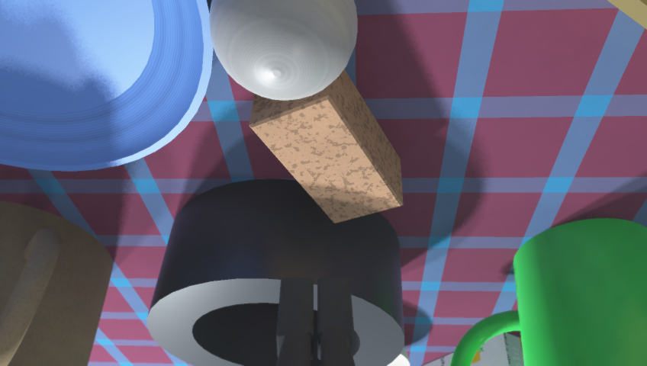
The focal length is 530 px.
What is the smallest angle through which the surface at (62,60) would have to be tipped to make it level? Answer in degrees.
0
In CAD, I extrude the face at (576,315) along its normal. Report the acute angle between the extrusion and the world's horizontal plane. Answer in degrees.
4
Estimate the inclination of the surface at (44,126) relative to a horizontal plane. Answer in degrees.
28
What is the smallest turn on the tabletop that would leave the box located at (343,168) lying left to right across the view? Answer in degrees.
62
